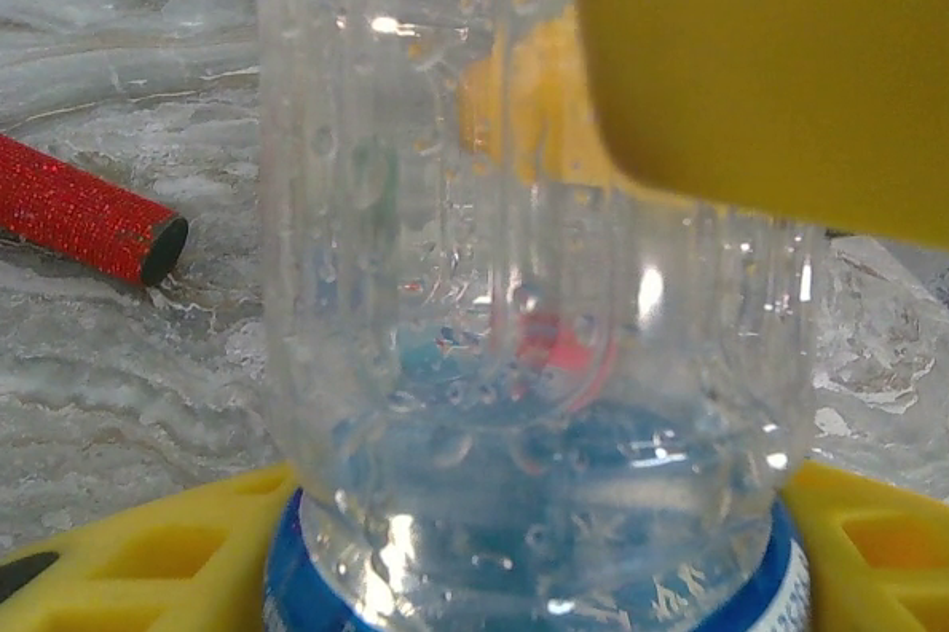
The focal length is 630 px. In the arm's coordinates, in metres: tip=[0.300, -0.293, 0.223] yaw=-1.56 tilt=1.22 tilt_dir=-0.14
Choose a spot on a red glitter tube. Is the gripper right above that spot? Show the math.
Red glitter tube: pixel (72, 213)
Going straight down, the gripper lands: below the picture
Offset right in the picture ~ -0.151 m
Offset up in the picture ~ 0.161 m
Picture right, in the arm's axes = (cos(yaw), sin(yaw)) = (cos(-1.56), sin(-1.56)) = (0.011, -1.000)
Picture up, in the arm's axes = (-sin(yaw), cos(yaw)) = (1.000, 0.011)
Move = offset right * picture right + offset up * picture up = -0.151 * (0.011, -1.000) + 0.161 * (1.000, 0.011) = (0.159, 0.153) m
New position = tip + move = (0.300, -0.293) + (0.159, 0.153) = (0.459, -0.140) m
Distance to move = sqrt(0.159**2 + 0.153**2) = 0.221 m
Lined up (within 0.02 m)? 0.221 >= 0.02, so no
